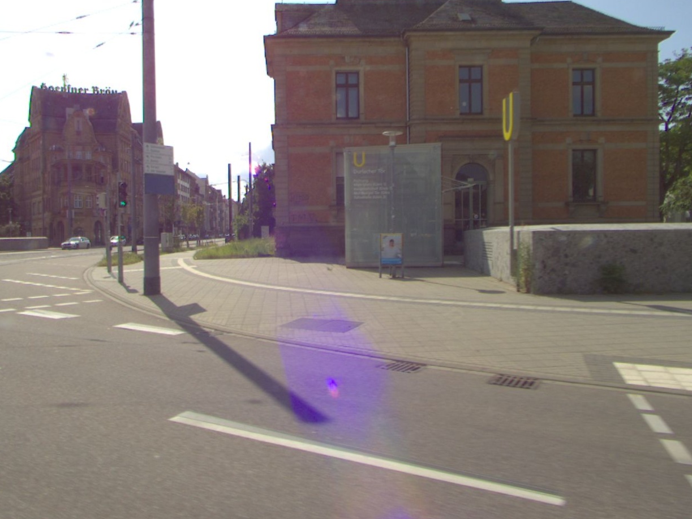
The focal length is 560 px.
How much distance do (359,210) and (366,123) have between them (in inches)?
395

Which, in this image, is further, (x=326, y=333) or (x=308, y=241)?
(x=308, y=241)

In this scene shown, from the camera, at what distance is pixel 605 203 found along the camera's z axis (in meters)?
30.1

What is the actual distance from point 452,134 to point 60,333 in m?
23.5

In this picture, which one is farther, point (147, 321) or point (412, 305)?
point (412, 305)

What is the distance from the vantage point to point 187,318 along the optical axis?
10525mm

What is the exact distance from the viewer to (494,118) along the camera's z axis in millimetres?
28779

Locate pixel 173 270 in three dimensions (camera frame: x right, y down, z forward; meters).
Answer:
(-6.73, 0.43, 21.08)

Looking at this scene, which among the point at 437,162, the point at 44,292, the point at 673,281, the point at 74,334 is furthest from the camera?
the point at 437,162

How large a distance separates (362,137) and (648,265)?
1830cm

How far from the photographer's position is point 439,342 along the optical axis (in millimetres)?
8310

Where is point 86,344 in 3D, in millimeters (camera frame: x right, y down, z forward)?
(-3776, 1199, 7761)

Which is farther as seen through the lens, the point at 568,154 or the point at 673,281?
the point at 568,154

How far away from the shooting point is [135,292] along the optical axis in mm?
14450

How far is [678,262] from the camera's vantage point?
40.9 ft

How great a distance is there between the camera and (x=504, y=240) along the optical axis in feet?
48.9

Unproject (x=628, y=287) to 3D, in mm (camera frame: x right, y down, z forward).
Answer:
(5918, 562, 12515)

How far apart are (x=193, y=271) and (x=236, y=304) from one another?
8803 mm

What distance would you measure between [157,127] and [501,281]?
979 centimetres

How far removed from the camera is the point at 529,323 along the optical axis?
31.4ft

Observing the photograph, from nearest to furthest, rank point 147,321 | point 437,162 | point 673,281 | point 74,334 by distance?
point 74,334 < point 147,321 < point 673,281 < point 437,162

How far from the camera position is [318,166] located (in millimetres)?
28630

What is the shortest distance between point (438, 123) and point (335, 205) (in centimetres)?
646
